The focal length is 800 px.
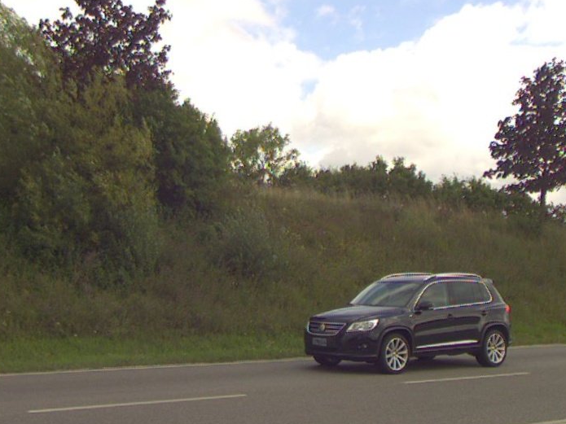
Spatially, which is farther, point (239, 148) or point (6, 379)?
point (239, 148)

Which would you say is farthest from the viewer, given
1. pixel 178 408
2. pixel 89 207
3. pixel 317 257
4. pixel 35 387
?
pixel 317 257

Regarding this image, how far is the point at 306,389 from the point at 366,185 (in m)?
25.8

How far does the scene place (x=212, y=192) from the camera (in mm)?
25624

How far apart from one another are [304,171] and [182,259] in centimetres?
1704

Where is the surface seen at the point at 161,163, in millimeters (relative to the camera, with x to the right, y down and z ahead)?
(-3544, -1352, 23059)

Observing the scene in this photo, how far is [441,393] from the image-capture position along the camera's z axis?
1064 cm

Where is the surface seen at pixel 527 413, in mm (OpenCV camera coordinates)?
(2707, 2176, 9212)

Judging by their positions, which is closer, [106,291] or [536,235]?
[106,291]

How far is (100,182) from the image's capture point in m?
18.8

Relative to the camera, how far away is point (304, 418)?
8.47 m

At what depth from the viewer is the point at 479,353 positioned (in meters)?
16.5

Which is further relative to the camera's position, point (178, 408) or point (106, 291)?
point (106, 291)

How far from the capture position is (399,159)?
127 ft

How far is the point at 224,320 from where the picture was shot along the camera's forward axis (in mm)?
19175

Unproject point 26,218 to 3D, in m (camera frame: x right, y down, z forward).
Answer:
(-6.13, 0.14, 18.61)

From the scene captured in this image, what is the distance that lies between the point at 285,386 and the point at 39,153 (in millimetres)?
11491

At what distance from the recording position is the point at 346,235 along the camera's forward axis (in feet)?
87.3

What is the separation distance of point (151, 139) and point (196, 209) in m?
2.59

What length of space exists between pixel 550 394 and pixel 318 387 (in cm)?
299

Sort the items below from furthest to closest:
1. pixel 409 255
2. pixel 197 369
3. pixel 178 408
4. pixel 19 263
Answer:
pixel 409 255
pixel 19 263
pixel 197 369
pixel 178 408

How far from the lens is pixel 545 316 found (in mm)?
27304

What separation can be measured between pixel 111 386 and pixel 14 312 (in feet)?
21.4
